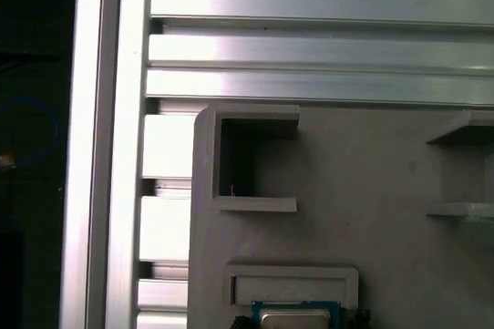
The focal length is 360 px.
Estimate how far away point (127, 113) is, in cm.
17.7
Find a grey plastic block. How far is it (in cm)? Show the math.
Position in the image: (249, 283)
Edge pixels: (225, 283), (357, 288)
Apparent size = sqrt((357 - 225)^2 + (288 - 283)^2) = 132 px
Physical size: about 5.7 cm
Depth = focal length * physical size / apparent size = 360 * 5.7 / 132 = 15.5 cm
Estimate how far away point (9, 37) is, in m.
1.059
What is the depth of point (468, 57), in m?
0.178
